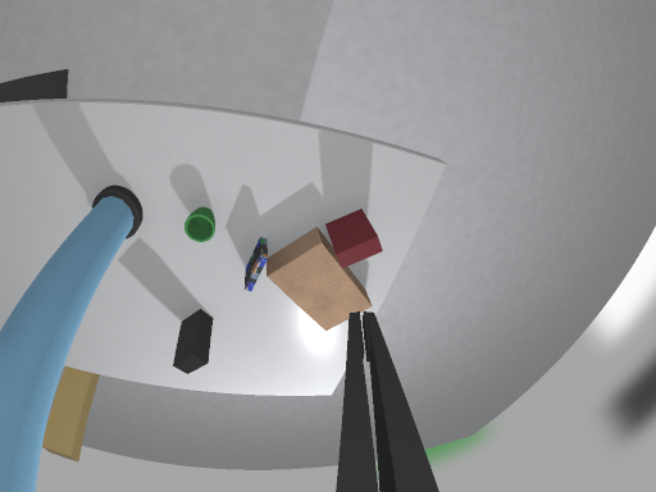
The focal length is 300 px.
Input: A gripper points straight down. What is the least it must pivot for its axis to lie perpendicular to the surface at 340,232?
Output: 90°
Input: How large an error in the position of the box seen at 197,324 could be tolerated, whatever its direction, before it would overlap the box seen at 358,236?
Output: 29 cm
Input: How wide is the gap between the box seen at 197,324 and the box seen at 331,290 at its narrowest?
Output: 18 cm
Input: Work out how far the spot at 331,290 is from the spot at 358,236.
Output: 12 cm
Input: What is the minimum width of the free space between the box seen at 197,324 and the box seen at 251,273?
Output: 14 cm
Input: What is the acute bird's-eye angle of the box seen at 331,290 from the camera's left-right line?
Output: 59°
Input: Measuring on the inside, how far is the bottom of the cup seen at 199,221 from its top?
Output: 3 cm
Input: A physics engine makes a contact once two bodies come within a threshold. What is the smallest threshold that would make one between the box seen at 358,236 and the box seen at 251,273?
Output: 10 cm
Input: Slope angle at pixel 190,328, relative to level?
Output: 90°
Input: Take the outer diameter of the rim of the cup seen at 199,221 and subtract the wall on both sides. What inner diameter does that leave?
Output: 4 cm
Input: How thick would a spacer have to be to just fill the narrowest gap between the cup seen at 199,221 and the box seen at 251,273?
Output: 7 cm
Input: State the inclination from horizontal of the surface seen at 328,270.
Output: 0°
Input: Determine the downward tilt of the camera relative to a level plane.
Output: 54°
